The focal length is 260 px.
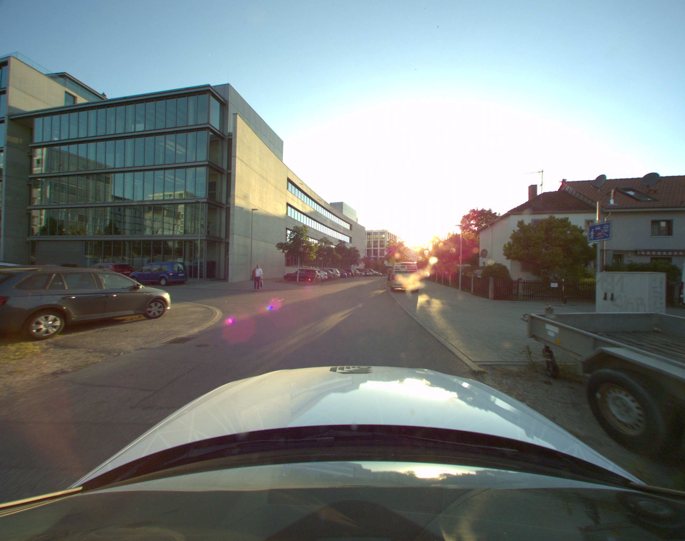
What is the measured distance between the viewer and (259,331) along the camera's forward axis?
21.2 ft

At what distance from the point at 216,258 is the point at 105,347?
894 inches

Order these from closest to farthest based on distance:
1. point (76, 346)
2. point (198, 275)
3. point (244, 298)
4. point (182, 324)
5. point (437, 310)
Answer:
point (76, 346)
point (182, 324)
point (437, 310)
point (244, 298)
point (198, 275)

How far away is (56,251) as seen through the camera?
92.0ft

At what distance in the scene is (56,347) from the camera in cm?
495

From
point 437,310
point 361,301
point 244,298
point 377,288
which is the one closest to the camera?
point 437,310

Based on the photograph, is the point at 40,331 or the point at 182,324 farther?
the point at 182,324

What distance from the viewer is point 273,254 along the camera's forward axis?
3122 centimetres

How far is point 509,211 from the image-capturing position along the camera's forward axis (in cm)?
1964

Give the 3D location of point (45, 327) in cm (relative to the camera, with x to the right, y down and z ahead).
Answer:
(-626, 119, 531)

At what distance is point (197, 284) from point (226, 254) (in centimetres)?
574

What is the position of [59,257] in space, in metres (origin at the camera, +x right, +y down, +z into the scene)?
(-31.36, -1.22, 27.94)

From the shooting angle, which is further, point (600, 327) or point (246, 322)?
point (246, 322)

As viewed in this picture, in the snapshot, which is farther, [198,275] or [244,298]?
[198,275]

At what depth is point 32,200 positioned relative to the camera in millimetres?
31694

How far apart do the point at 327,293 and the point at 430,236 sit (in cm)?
2236

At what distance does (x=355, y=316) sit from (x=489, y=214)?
171 ft

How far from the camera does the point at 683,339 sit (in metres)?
3.23

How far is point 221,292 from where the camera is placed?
635 inches

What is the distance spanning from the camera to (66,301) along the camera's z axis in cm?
558

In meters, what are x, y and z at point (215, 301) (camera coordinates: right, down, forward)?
(-6.25, 1.53, 12.18)

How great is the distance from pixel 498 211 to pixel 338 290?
4624 centimetres

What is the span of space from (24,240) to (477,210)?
69.6 metres
